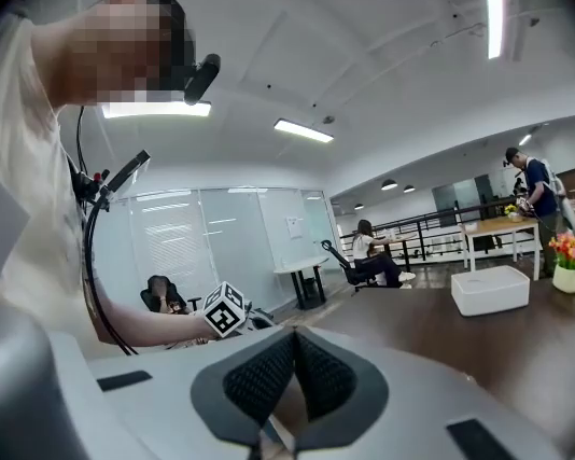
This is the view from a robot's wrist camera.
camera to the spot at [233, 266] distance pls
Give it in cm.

~265.4 centimetres

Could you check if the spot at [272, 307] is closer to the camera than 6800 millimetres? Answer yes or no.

yes

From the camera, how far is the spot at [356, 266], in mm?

~2348 millimetres

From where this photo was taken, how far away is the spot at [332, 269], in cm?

~426.9 centimetres

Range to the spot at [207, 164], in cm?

~280.2 centimetres

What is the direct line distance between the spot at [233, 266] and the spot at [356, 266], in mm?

~2026 millimetres

